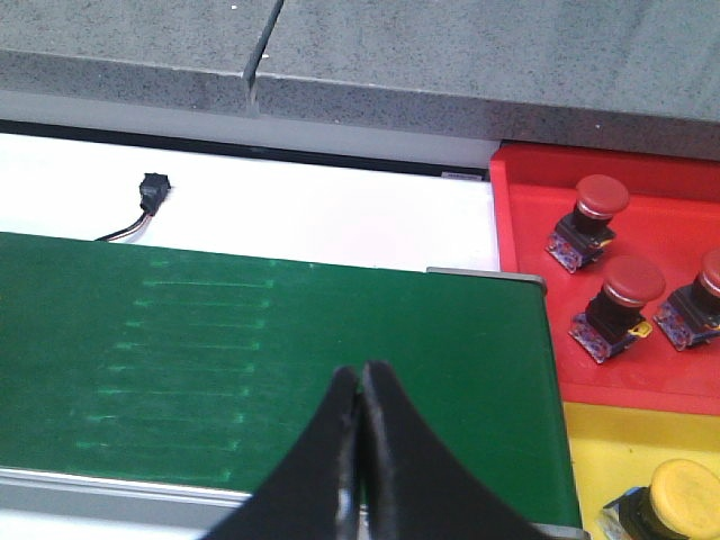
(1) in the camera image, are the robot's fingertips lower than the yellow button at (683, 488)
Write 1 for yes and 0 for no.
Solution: 0.
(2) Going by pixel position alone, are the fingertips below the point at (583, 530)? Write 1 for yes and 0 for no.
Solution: 0.
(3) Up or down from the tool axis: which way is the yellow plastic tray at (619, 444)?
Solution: Down.
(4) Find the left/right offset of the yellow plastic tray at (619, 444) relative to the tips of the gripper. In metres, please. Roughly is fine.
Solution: 0.17 m to the right.
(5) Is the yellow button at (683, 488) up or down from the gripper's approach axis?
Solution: Down.
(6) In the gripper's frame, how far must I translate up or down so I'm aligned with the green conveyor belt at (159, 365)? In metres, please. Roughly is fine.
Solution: 0.09 m down.
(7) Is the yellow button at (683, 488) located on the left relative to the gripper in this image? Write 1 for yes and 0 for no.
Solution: 0
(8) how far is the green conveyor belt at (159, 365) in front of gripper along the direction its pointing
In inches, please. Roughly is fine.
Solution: 7 in.
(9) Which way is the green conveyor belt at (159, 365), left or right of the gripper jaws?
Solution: Left.
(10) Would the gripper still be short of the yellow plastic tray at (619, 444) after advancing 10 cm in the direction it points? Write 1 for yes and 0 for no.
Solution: 1
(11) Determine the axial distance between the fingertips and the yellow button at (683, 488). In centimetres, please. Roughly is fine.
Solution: 12 cm.
